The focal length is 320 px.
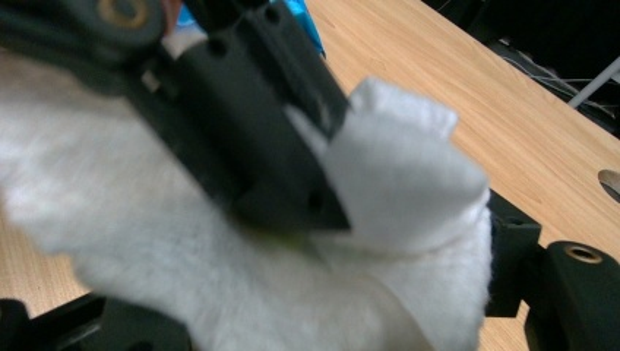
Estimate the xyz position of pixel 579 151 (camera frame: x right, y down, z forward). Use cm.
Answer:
(27.7, -2.5, 32.1)

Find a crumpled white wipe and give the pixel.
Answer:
(410, 176)

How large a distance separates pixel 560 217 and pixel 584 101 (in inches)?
64.52

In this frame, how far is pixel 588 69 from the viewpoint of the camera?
162.2 centimetres

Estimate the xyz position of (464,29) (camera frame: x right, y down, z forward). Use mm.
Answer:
(707, -664, 1430)

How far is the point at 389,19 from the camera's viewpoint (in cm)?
41.2

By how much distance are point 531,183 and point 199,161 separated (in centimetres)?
30.9

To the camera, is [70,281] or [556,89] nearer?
[70,281]

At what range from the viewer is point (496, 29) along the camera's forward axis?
1690 mm

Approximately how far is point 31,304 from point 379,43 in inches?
14.66

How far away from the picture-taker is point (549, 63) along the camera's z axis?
1.753 meters

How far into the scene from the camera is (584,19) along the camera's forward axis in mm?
1588

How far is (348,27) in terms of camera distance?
1.231ft

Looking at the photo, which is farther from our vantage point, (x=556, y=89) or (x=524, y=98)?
(x=556, y=89)

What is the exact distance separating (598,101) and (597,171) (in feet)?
5.674

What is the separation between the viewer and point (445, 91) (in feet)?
1.098

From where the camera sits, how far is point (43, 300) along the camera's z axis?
0.148m
